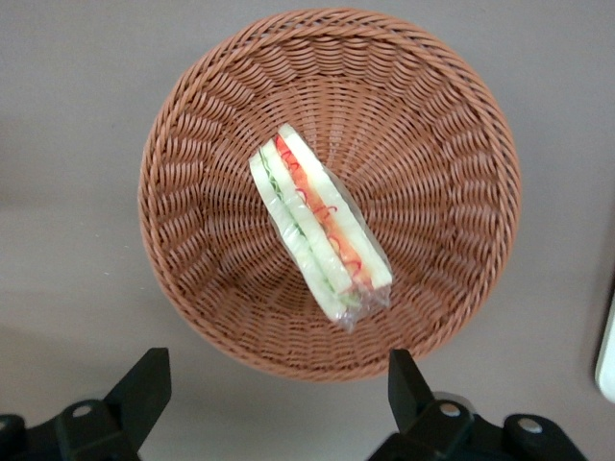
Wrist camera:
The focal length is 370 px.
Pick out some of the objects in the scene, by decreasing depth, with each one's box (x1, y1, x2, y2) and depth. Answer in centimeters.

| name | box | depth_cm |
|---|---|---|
| brown wicker basket | [139, 9, 520, 381] | 31.1 |
| wrapped sandwich | [250, 124, 393, 330] | 22.5 |

